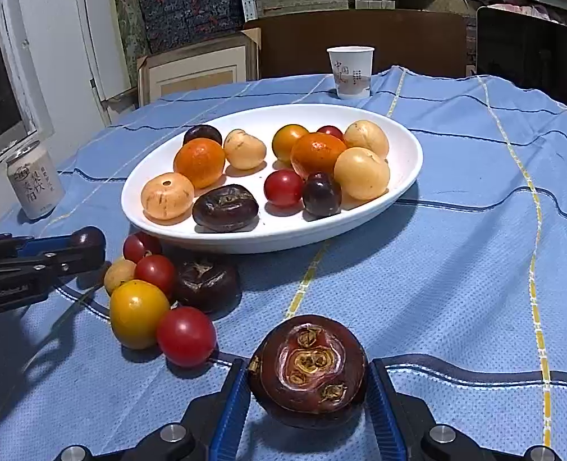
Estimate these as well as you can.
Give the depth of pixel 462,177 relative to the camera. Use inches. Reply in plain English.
Pixel 462,177 lies at roughly 11.3 inches from the camera.

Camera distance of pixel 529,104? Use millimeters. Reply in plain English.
Pixel 529,104 appears at a camera distance of 464 millimeters.

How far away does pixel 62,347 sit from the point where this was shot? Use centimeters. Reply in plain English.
The distance between the lens and pixel 62,347 is 19.1 centimeters.

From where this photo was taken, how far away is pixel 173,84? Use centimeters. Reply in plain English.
In camera coordinates, pixel 173,84 has a depth of 147.4 centimeters.

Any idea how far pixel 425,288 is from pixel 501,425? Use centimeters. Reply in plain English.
The distance from pixel 425,288 to pixel 501,425 is 9.2 centimeters.

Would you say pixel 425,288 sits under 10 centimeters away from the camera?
no

